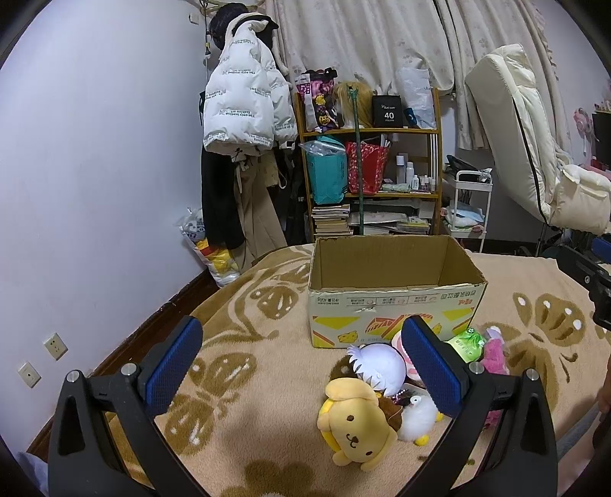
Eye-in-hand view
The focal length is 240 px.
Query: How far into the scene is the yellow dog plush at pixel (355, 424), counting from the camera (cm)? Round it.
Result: Approximately 17 centimeters.
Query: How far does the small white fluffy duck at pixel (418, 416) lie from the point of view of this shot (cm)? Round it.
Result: Looks like 18 centimeters.
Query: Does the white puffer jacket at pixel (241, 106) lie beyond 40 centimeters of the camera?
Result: yep
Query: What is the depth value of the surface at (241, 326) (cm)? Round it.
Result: Around 40 centimeters.
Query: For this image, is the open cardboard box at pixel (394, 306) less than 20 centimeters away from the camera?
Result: nope
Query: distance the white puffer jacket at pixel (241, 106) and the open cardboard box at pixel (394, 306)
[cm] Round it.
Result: 84 centimeters or so.
